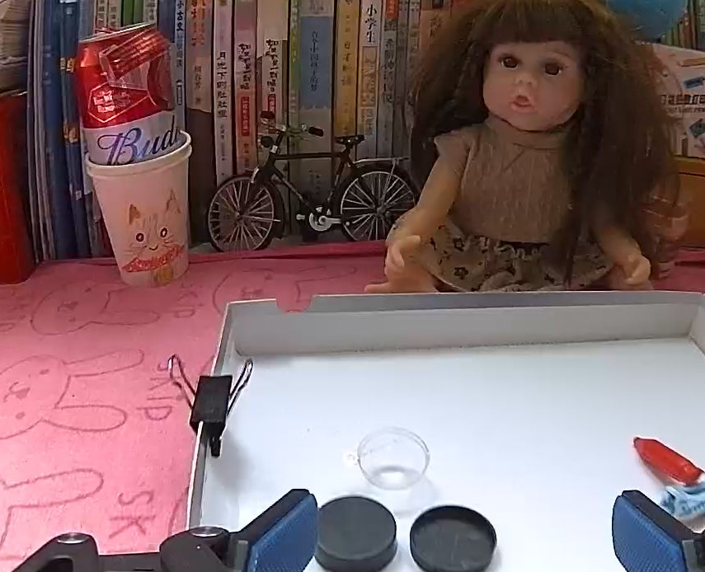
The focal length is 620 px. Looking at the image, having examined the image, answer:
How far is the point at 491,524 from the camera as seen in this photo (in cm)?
22.2

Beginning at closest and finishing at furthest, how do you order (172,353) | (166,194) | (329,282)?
(172,353) < (166,194) < (329,282)

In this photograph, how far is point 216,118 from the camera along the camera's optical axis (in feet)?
1.545

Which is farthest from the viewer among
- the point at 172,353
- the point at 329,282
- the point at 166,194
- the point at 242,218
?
the point at 242,218

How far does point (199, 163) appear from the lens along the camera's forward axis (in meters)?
0.486

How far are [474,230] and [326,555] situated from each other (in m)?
0.275

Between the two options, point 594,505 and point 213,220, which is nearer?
point 594,505

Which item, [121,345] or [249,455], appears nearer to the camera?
[249,455]

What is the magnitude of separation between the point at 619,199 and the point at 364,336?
195 mm

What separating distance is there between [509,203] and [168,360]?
243 mm

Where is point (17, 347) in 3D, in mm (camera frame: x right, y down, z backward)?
(-223, 33, -362)

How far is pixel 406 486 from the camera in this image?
0.254 meters

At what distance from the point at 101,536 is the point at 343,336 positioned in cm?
17.3

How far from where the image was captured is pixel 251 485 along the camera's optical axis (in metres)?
0.254

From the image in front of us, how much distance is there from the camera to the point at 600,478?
25.5 centimetres

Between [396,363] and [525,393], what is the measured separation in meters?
0.073

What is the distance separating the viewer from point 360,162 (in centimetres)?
48.2

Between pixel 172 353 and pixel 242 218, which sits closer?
pixel 172 353

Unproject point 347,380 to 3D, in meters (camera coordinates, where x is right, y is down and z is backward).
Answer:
(-0.003, 0.050, -0.326)

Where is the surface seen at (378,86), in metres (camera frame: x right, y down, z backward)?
(0.017, -0.160, -0.478)

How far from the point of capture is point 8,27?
377 mm

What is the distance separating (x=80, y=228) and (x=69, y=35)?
0.154 m

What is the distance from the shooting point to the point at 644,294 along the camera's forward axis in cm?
35.3
